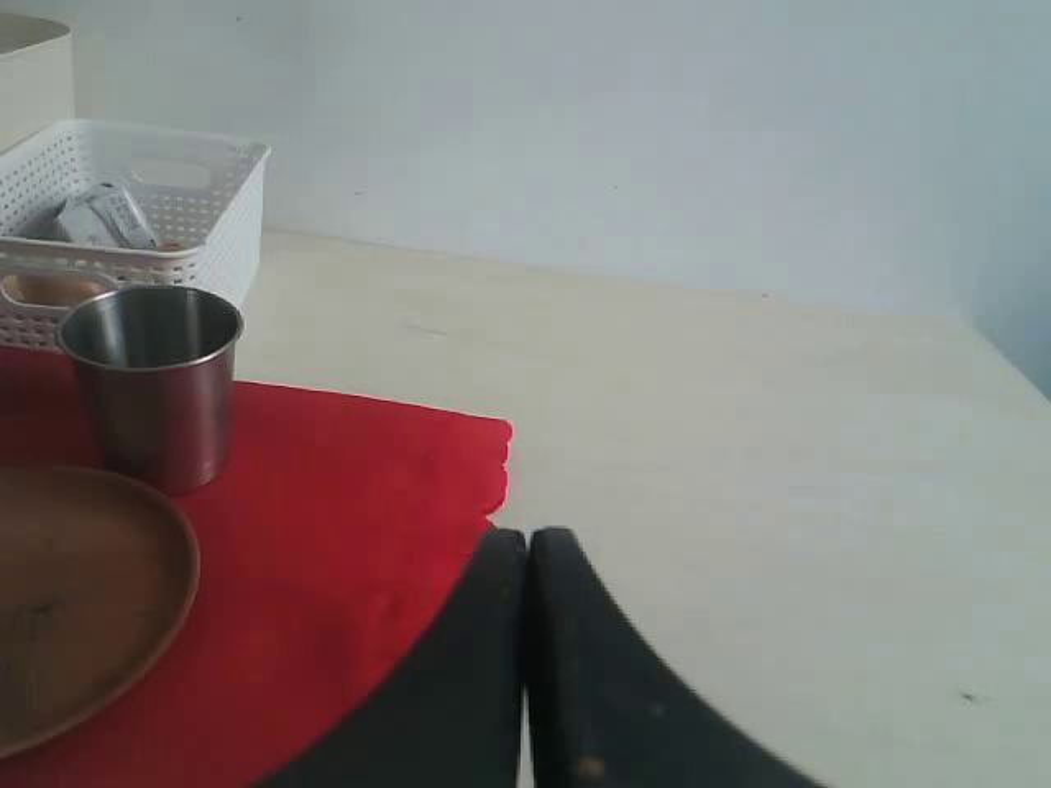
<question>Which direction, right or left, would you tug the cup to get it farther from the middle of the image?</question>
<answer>left</answer>
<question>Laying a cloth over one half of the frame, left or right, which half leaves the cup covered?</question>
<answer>left</answer>
